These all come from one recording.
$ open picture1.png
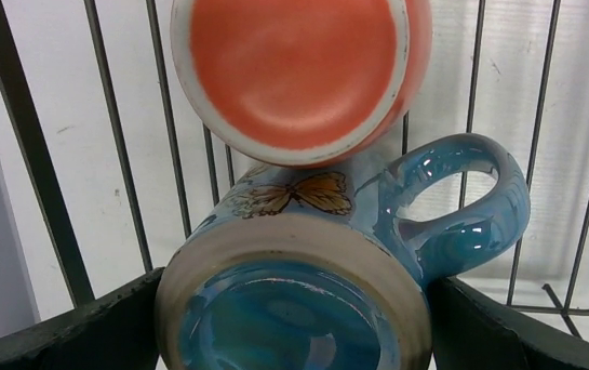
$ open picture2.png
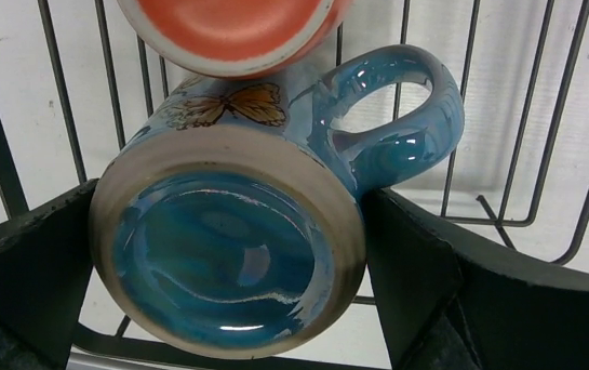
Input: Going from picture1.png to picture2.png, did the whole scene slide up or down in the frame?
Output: up
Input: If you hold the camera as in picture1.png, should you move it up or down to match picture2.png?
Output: down
